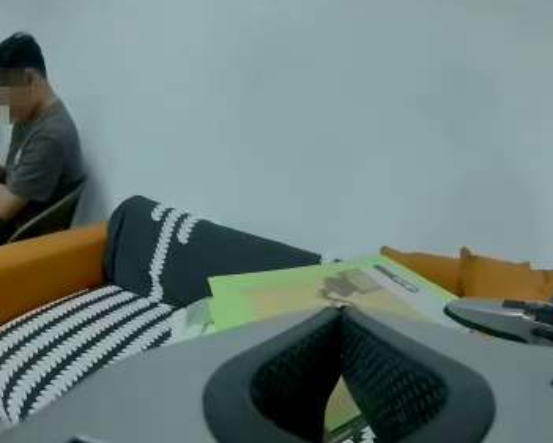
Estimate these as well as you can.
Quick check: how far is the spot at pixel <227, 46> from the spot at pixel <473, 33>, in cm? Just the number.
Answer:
93
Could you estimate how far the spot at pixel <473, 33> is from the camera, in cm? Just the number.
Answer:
50
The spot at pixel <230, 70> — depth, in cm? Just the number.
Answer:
76
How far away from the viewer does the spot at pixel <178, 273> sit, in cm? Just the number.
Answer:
82
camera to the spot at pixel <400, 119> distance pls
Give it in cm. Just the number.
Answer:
65
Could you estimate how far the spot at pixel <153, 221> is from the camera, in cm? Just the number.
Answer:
86
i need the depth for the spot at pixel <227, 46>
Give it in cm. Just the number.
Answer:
75
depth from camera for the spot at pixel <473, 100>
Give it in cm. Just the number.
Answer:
56
